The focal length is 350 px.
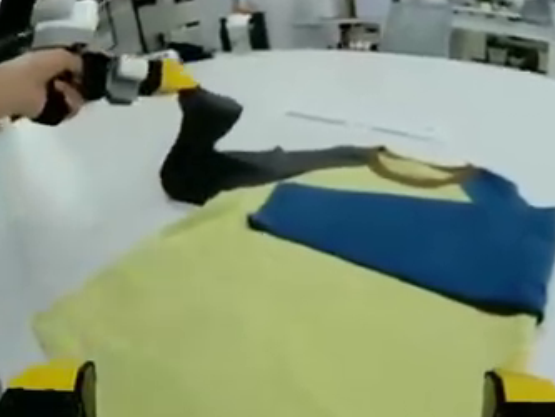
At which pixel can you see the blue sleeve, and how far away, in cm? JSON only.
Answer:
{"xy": [414, 246], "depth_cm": 28.6}

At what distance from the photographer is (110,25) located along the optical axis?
4.89 m

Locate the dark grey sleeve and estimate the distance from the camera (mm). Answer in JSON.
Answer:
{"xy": [229, 167], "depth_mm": 456}

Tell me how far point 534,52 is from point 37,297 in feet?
15.12

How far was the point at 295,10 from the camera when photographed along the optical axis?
9.149ft

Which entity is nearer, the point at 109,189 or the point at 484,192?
the point at 484,192

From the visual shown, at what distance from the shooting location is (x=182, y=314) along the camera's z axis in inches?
10.53

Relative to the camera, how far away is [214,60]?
1.37 m

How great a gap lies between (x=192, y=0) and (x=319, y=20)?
4.773 feet

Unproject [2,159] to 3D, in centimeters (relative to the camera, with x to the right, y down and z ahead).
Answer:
(-83.5, -14.9, 82.8)

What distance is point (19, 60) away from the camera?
0.759ft

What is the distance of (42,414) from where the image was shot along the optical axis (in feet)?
0.21

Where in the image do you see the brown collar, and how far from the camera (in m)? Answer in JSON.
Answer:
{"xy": [414, 172], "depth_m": 0.386}

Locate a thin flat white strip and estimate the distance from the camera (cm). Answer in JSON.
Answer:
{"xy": [372, 127], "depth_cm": 52.3}

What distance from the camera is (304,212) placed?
351 mm

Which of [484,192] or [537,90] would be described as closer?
[484,192]

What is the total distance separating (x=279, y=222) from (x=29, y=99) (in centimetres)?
26.6

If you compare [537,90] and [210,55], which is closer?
[537,90]

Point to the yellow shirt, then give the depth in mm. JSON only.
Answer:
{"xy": [280, 396], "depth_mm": 197}

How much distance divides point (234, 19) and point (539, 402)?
4.763 feet

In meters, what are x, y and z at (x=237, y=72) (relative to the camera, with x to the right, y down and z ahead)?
(-0.127, -0.431, 1.060)

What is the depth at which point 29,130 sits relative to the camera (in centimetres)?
107.1
